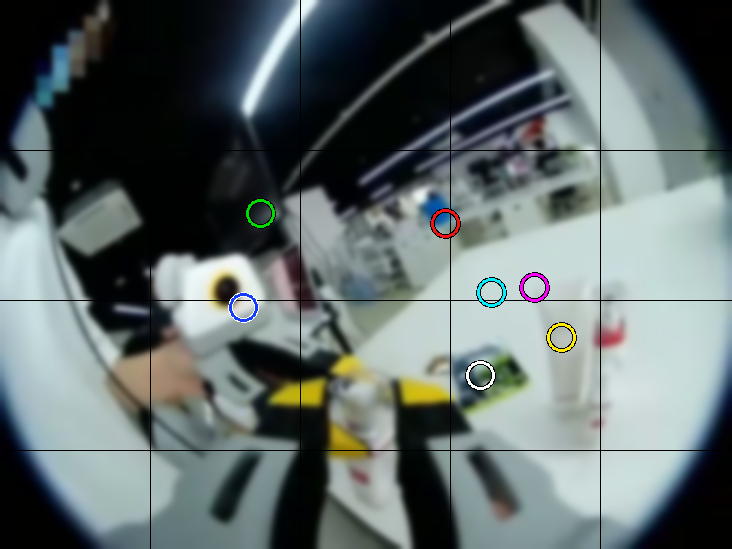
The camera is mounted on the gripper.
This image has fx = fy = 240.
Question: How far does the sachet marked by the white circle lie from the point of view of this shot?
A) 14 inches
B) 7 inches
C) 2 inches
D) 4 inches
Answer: A) 14 inches

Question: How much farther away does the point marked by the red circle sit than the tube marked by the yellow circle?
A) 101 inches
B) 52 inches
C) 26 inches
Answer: A) 101 inches

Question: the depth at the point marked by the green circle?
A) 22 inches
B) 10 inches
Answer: A) 22 inches

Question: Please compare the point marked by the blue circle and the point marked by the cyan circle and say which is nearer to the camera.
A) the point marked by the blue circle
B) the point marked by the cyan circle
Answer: A) the point marked by the blue circle

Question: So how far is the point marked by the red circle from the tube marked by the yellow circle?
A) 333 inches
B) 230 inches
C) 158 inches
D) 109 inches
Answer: D) 109 inches

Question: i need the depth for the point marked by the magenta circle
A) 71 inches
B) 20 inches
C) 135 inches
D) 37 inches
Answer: B) 20 inches

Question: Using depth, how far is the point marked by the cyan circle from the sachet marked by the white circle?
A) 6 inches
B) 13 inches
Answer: B) 13 inches

